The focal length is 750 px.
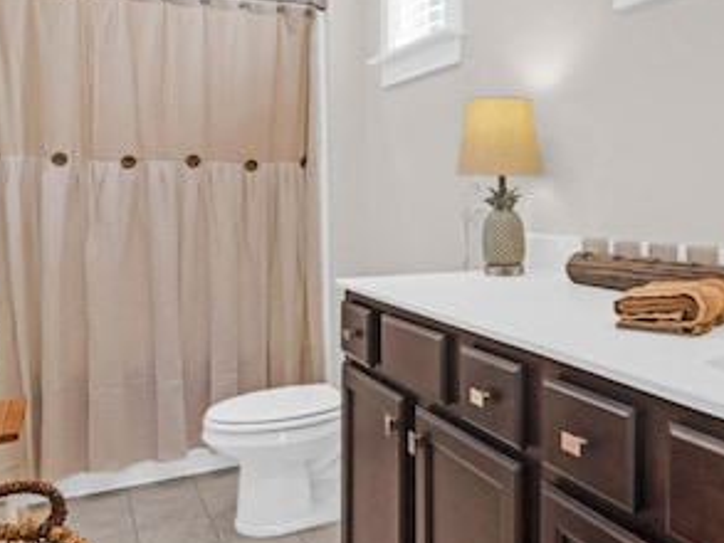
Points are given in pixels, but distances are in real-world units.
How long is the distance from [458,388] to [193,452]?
7.02 ft

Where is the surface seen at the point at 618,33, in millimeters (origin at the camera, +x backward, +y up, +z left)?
(-1705, 582, -624)

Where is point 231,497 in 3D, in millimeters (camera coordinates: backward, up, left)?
(-3068, -833, 457)

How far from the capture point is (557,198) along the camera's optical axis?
2010 millimetres

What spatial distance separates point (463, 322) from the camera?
4.45 ft

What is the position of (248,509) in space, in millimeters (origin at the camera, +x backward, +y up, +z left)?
(-2722, -782, 350)

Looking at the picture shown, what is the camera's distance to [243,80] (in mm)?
3238

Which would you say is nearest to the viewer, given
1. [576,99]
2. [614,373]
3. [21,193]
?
[614,373]

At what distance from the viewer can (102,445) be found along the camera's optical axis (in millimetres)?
3182

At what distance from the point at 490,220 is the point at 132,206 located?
1676mm

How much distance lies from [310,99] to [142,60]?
68 cm

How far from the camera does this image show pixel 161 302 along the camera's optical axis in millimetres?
3189

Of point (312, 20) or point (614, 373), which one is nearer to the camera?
point (614, 373)

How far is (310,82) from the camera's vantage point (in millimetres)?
3327

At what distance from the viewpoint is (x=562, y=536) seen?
3.66 feet

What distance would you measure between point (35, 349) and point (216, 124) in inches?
41.9

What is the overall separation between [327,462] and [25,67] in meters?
1.82

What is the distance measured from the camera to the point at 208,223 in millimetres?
3235

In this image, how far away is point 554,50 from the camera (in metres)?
1.96

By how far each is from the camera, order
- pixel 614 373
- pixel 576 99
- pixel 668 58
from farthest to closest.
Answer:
pixel 576 99 > pixel 668 58 > pixel 614 373

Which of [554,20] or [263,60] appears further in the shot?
[263,60]

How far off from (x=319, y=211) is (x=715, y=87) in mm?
2137

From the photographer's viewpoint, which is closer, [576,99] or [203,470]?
[576,99]
